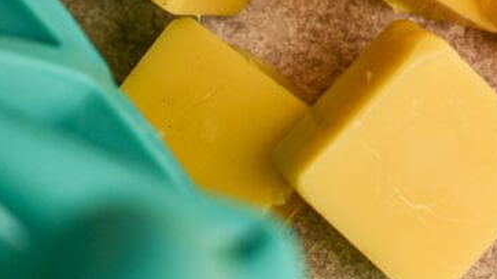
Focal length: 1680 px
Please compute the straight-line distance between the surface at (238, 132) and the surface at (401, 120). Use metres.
0.024 m
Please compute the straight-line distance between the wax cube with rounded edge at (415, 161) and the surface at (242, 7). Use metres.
0.037 m
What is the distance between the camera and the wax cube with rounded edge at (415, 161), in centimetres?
23.3 cm
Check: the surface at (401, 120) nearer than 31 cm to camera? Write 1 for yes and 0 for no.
1
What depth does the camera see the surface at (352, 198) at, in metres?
0.232 m
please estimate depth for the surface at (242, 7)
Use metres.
0.251 m
